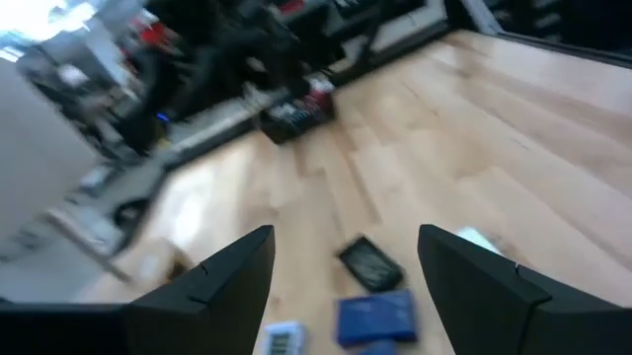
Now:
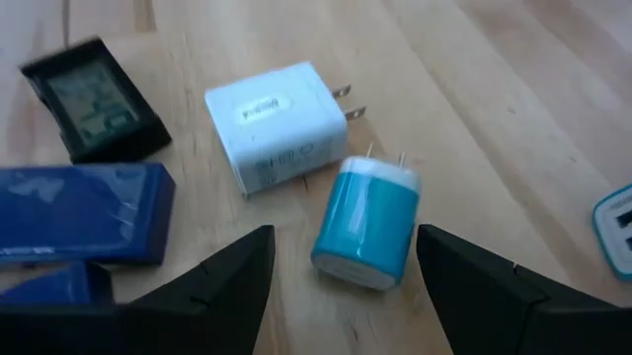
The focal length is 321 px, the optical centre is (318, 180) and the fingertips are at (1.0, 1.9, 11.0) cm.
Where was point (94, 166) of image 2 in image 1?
[379, 294]
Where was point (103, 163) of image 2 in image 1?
[381, 292]
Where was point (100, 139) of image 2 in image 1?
[380, 282]
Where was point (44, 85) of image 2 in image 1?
[346, 261]
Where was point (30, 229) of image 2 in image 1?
[363, 324]
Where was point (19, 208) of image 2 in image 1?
[357, 315]
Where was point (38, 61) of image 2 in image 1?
[341, 251]
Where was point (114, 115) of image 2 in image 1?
[382, 271]
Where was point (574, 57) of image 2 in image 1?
out of view
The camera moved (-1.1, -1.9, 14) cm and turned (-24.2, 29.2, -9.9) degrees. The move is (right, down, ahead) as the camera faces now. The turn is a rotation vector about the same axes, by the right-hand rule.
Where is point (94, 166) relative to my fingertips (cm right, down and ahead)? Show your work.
Match in image 1: (379, 294)
Lens distortion: small
With the camera's turn undone = (379, 294) rotated by (24.2, -29.2, 9.9) degrees = (202, 147)
Shift in x = 202 − 94 = 108 px
Pixels from centre = 202 − 318 = -116 px
Depth = (focal length × move right − pixels from centre × move ahead) ÷ shift = (321 × (-1.1) − (-116) × 14) ÷ 108 = (-353.1 − (-1624)) ÷ 108 = 1270.9 ÷ 108 = 11.8 cm
Right of the camera ≈ -8.4 cm
Down from the camera ≈ -0.5 cm
Offset = (right, down, depth) − fingertips = (-8.4, -0.5, 11.8) − (1.0, 1.9, 11.0) = (-9.4, -2.4, 0.8) cm
Would closing now pinch that exact spot? no
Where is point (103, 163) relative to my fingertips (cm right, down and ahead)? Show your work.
Match in image 1: (381, 292)
Lens distortion: small
With the camera's turn undone = (381, 292) rotated by (24.2, -29.2, 9.9) degrees = (204, 146)
Shift in x = 204 − 103 = 101 px
Pixels from centre = 204 − 318 = -114 px
Depth = (focal length × move right − pixels from centre × move ahead) ÷ shift = (321 × (-1.1) − (-114) × 14) ÷ 101 = (-353.1 − (-1596)) ÷ 101 = 1242.9 ÷ 101 = 12.3 cm
Right of the camera = (x − centre x) × depth ÷ focal length = (103 − 318) × 12.3 ÷ 321 = -8.2 cm
Down from the camera = (y − centre y) × depth ÷ focal length = (163 − 180) × 12.3 ÷ 321 = -0.7 cm
Offset = (right, down, depth) − fingertips = (-8.2, -0.7, 12.3) − (1.0, 1.9, 11.0) = (-9.2, -2.6, 1.3) cm
Would closing now pinch that exact spot? no
